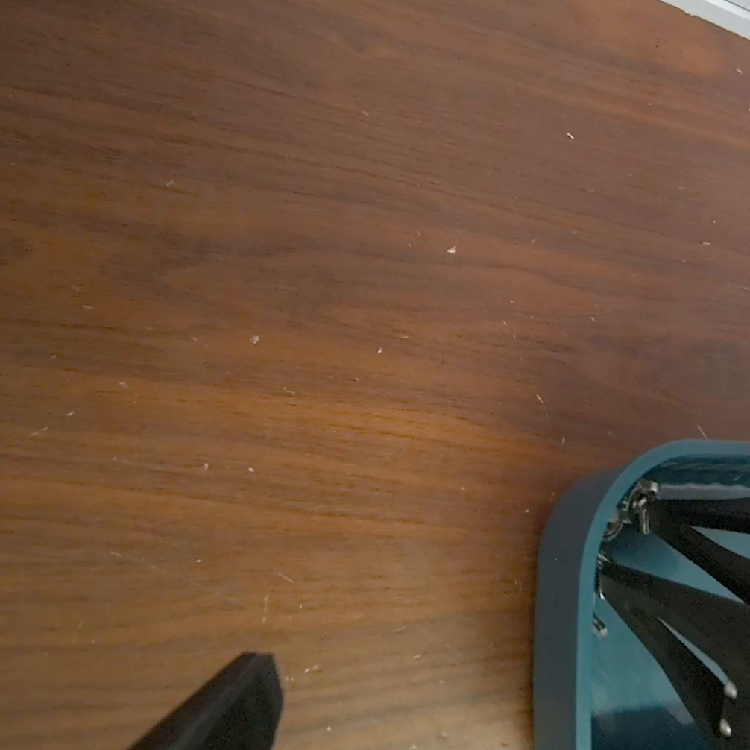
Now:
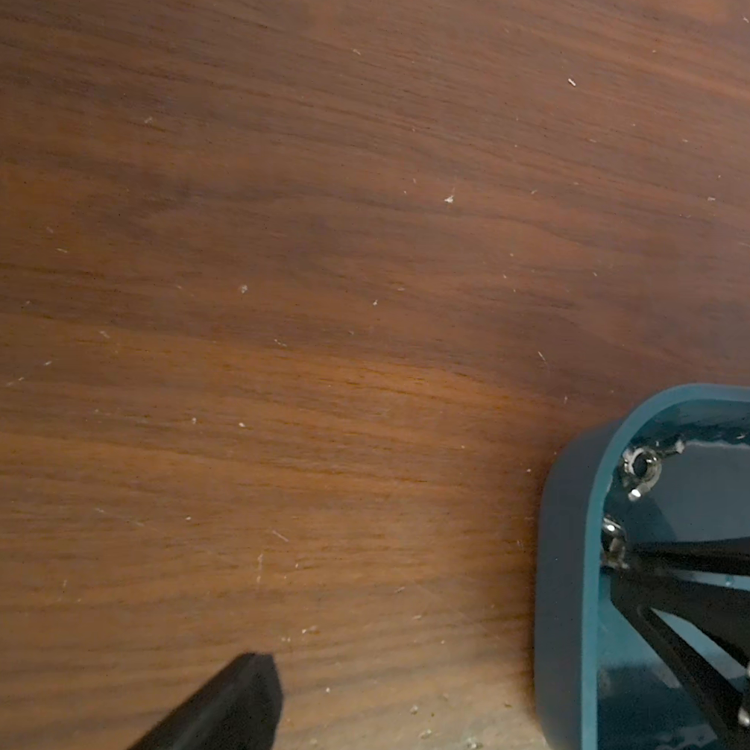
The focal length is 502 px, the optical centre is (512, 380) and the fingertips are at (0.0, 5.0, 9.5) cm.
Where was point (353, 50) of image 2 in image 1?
[362, 112]
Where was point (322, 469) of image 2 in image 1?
[326, 511]
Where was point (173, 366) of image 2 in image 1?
[187, 414]
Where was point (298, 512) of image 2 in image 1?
[303, 554]
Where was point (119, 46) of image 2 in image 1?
[144, 115]
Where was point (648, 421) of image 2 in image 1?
[648, 470]
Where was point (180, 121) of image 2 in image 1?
[198, 183]
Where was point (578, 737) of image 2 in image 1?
out of view
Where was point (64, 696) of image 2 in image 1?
[77, 735]
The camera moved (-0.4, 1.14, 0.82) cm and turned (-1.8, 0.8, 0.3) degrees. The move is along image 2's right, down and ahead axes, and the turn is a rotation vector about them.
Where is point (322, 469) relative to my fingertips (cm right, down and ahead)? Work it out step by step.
Same point in image 1: (326, 511)
Lens distortion: small, but non-square pixels can throw off triangulation
Depth ≈ 19.5 cm
Right of the camera ≈ -7.4 cm
Down from the camera ≈ 3.2 cm
From the fingertips = (right, down, depth) - fingertips = (-7.4, 3.2, 19.5) - (0.0, 5.0, 9.5) = (-7.4, -1.8, 10.0) cm
If I closed now, would that point be between the fingertips? no
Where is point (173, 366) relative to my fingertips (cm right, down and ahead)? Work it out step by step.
Same point in image 1: (187, 414)
Lens distortion: small, but non-square pixels can throw off triangulation
Depth ≈ 18.0 cm
Right of the camera = (x - centre x) × depth / focal length = (173 - 512) × 18.0 / 502 = -12.2 cm
Down from the camera = (y - centre y) × depth / focal length = (366 - 380) × 18.0 / 502 = -0.5 cm
From the fingertips = (right, down, depth) - fingertips = (-12.2, -0.5, 18.0) - (0.0, 5.0, 9.5) = (-12.2, -5.5, 8.5) cm
If I closed now, would that point be between the fingertips? no
